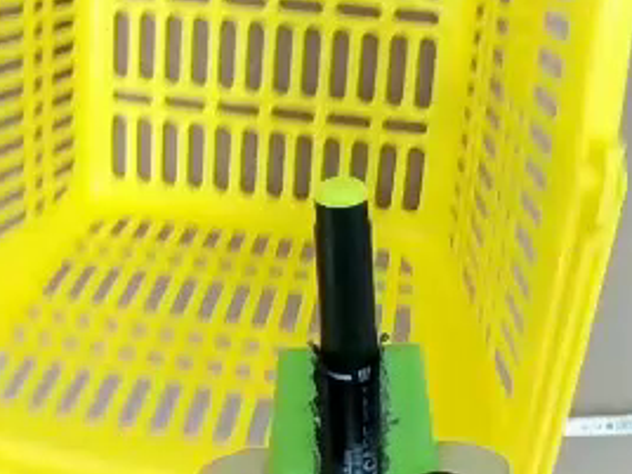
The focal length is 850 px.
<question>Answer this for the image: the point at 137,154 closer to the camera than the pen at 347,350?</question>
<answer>No.</answer>
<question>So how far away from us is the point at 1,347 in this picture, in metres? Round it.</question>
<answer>The depth is 0.33 metres.</answer>
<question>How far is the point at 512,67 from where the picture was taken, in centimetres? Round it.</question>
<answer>I'd say 30 centimetres.</answer>
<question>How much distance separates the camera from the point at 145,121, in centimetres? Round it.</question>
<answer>Maybe 43 centimetres.</answer>
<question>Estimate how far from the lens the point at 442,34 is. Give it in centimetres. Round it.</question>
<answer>The camera is 39 centimetres from the point at 442,34.</answer>
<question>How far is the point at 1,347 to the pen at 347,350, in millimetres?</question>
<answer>approx 241 millimetres</answer>
